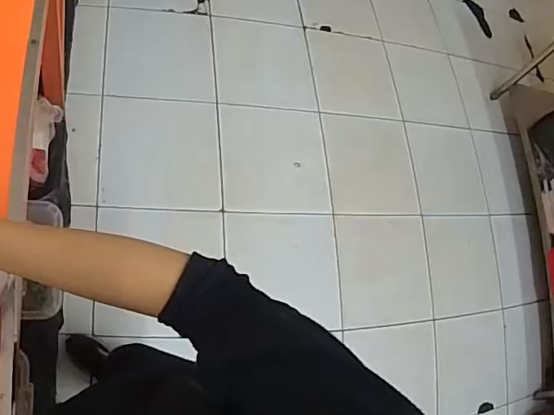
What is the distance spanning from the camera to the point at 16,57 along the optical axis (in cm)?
64.0

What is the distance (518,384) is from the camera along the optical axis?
1.937m

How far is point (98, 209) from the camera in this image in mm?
1471

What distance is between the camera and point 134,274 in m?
0.355

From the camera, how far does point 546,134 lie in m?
2.158

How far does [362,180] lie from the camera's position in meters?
1.912

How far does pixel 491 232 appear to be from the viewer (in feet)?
7.086

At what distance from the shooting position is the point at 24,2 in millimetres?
666
